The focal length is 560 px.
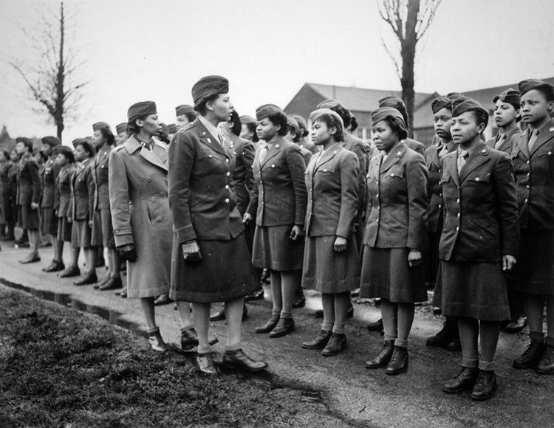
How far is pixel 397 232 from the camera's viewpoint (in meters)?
4.66

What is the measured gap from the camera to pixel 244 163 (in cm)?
708

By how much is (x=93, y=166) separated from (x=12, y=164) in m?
6.30

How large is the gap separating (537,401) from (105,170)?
6.39 metres

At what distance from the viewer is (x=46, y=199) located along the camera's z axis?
10.5m

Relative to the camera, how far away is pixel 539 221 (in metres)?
4.60

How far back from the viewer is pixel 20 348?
5.05m

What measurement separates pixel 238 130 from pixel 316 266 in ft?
8.24

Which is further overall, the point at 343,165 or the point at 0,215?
the point at 0,215

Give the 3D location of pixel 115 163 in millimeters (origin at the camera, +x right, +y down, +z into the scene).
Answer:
(-1514, -475, 5246)

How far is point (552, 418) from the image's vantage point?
366cm

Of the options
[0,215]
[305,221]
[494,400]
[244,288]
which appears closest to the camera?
[494,400]

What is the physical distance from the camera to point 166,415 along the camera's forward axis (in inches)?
144

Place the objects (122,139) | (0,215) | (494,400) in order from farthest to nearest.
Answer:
(0,215) > (122,139) > (494,400)

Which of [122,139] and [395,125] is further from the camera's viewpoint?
[122,139]

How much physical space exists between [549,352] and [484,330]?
3.07ft

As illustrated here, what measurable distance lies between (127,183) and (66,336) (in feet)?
5.35

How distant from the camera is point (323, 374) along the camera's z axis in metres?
4.58

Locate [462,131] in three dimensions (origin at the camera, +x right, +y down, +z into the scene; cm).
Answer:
(138, -61, 417)

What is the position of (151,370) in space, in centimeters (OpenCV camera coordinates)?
(-100, 126, 449)

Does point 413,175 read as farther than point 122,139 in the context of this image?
No

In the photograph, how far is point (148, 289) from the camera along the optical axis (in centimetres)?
526

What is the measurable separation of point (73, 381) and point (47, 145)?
29.2 feet
